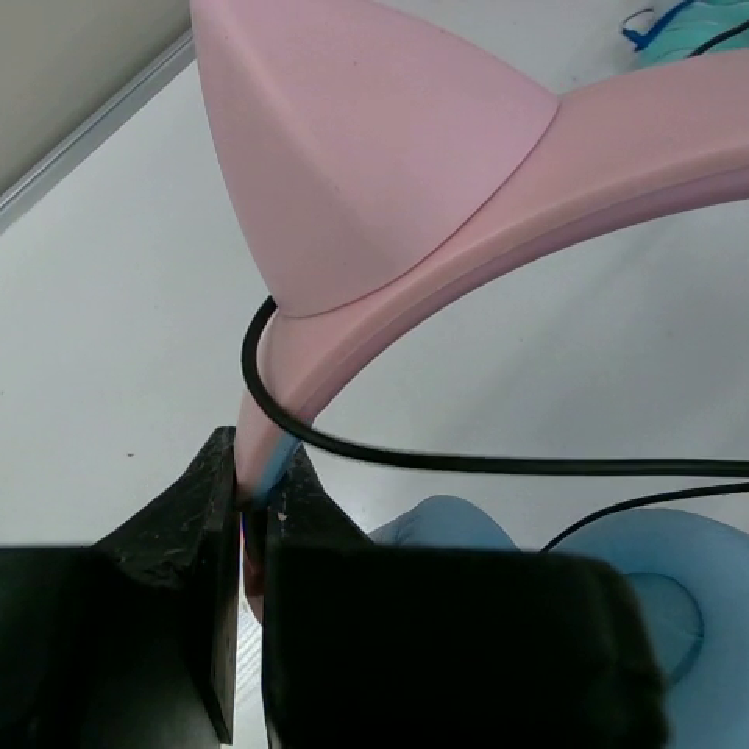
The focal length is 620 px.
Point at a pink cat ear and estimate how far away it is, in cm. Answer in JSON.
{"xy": [367, 128], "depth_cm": 8.1}
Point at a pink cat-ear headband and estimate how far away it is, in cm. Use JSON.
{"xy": [401, 170], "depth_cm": 8.0}
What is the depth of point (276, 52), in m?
0.08
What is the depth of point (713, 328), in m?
0.47
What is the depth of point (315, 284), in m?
0.09
